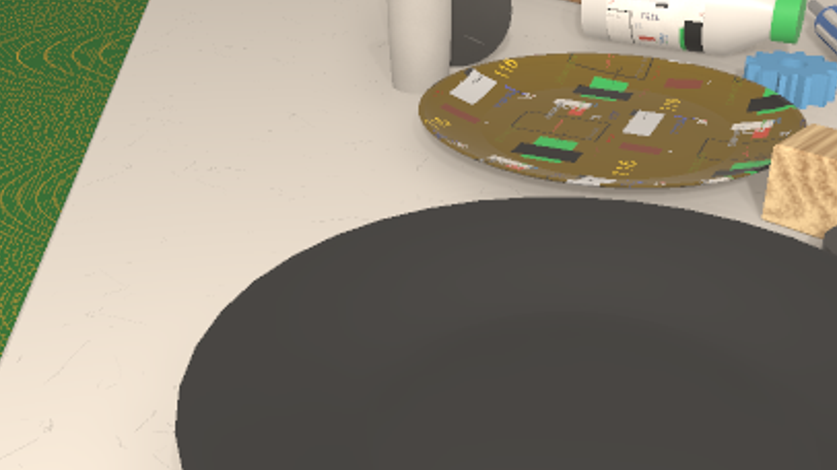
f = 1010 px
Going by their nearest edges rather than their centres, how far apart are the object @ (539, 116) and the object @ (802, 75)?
0.7 cm.
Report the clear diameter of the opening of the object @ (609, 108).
16.5 cm.
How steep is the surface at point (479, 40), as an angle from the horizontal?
90°.
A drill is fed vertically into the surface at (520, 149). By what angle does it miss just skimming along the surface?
88°.
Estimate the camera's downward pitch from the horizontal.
27°.
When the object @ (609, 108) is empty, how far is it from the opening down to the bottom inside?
0.9 cm.
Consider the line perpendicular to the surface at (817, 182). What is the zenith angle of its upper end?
90°.
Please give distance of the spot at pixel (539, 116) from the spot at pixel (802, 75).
13.1 cm.
